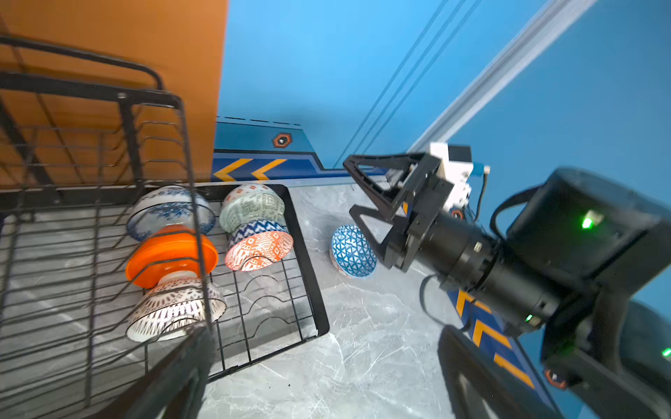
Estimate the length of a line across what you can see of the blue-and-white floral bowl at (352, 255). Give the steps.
Real size ≈ 11.9 cm
Edge pixels: (336, 229), (365, 277)
Size in pixels = √((365 - 336)² + (277 - 229)²) = 56 px
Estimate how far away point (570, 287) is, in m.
0.169
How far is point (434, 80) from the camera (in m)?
0.534
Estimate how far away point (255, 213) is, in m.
0.402
